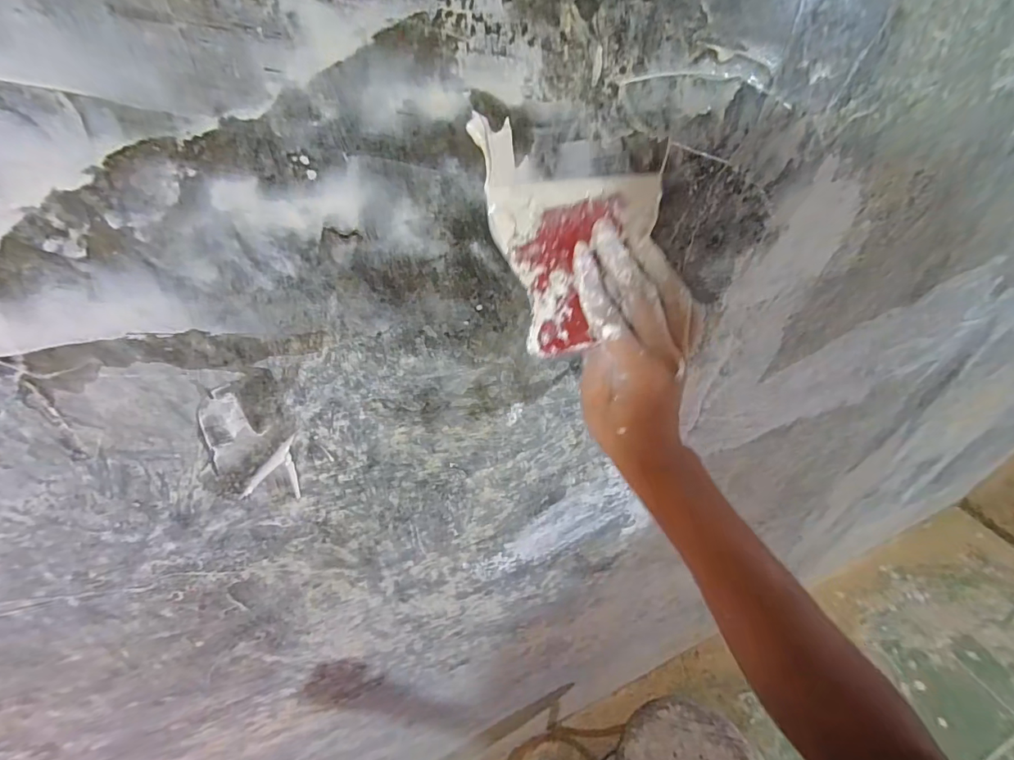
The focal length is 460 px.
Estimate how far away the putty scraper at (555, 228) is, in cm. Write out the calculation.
Endpoints: (473, 110), (583, 348)
True span ~ 16.1 cm
Apparent span = sqrt((583 - 473)**2 + (348 - 110)**2) = 262 px
Depth = focal length * true span / apparent span = 460 * 16.1 / 262 = 28.3 cm
